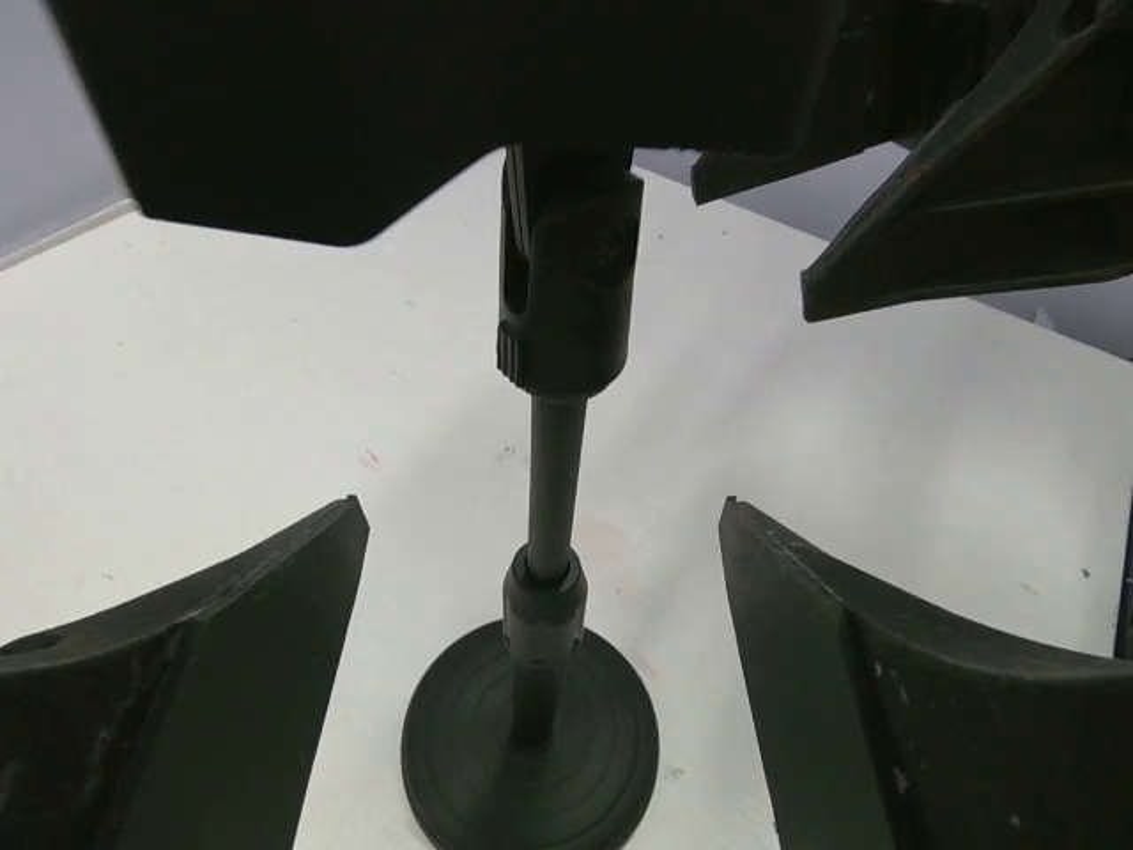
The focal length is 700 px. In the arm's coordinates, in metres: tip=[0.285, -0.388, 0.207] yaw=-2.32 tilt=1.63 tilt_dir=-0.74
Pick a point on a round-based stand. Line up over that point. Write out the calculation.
Round-based stand: at (482, 792)
Where the gripper would land: (541, 520)
Offset right in the picture ≈ -0.016 m
Offset up in the picture ≈ -0.004 m
Picture right, in the arm's axes = (cos(yaw), sin(yaw)) = (cos(-2.32), sin(-2.32)) = (-0.681, -0.732)
Picture up, in the arm's axes = (-sin(yaw), cos(yaw)) = (0.732, -0.681)
Move = offset right × picture right + offset up × picture up = -0.016 × (-0.681, -0.732) + (-0.004) × (0.732, -0.681) = (0.008, 0.014) m
Goal = tip + move = (0.285, -0.388) + (0.008, 0.014) = (0.293, -0.374) m
Length of the move = √(0.008² + 0.014²) = 0.016 m
Lined up before the move (within 0.02 m)? 0.016 < 0.02, so yes
